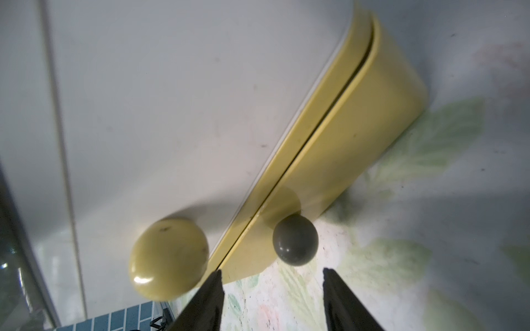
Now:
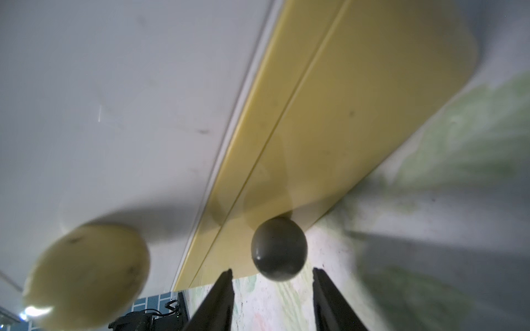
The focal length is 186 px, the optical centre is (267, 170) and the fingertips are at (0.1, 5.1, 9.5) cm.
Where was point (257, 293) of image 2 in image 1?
[261, 286]
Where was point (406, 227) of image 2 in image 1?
[386, 208]
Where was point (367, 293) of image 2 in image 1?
[361, 262]
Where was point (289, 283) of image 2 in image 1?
[293, 269]
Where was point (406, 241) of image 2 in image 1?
[386, 218]
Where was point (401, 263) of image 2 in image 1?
[384, 234]
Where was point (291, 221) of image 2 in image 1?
[301, 216]
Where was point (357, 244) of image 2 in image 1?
[351, 226]
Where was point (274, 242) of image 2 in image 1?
[293, 234]
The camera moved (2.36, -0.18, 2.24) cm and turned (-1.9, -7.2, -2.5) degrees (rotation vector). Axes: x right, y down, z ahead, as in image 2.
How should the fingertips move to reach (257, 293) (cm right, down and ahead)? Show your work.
In image 1: (261, 286)
Lens distortion: small
Without the rotation = (261, 286) rotated by (1.9, 7.2, 2.5) degrees = (279, 278)
Disparity in x = 279 - 257 = 22 px
Pixels from centre = 279 - 267 = 12 px
Depth = (focal length * move right - pixels from centre * move ahead) / disparity = (186 * 2.36 - 12 * 2.24) / 22 = (438.96 - 26.88) / 22 = 412.08 / 22 = 18.7 cm
Right of the camera ~ -1.0 cm
Down from the camera ~ 11.5 cm
From the fingertips = (right, down, depth) - fingertips = (-1.0, 11.5, 18.7) - (0.1, 5.1, 9.5) = (-1.1, 6.4, 9.2) cm
Between the fingers? no
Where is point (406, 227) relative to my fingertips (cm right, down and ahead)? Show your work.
In image 1: (386, 208)
Lens distortion: small
Without the rotation = (386, 208) rotated by (1.9, 7.2, 2.5) degrees = (419, 211)
Disparity in y = 211 - 227 = -16 px
Pixels from centre = 211 - 170 = 41 px
Depth = (focal length * move down - pixels from centre * move ahead) / disparity = (186 * (-0.18) - 41 * 2.24) / (-16) = (-33.48 - 91.84) / (-16) = -125.32 / (-16) = 7.8 cm
Right of the camera ~ 5.8 cm
Down from the camera ~ 2.2 cm
From the fingertips = (right, down, depth) - fingertips = (5.8, 2.2, 7.8) - (0.1, 5.1, 9.5) = (5.7, -2.9, -1.7) cm
Between the fingers? no
